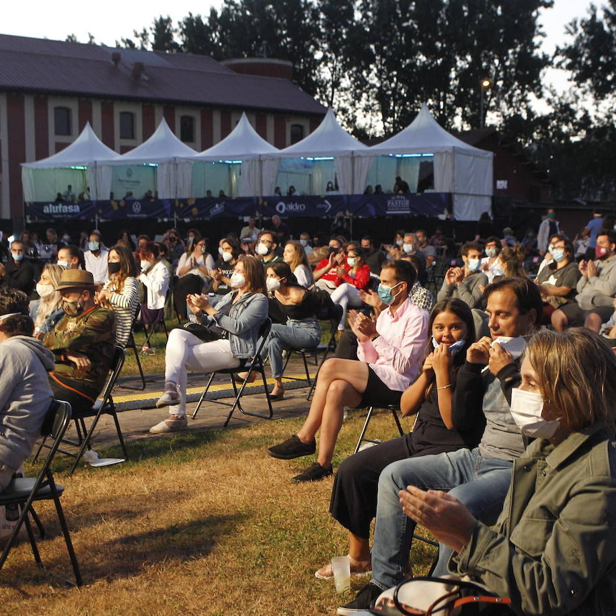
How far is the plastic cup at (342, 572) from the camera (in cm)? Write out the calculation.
Opposite edges: (339, 556), (343, 593)
Actual size: about 17.5 cm
Apparent size = sqrt((343 - 339)^2 + (593 - 556)^2) = 37 px
Focal length: about 900 px
Depth = focal length * actual size / apparent size = 900 * 17.5 / 37 = 425.7 cm
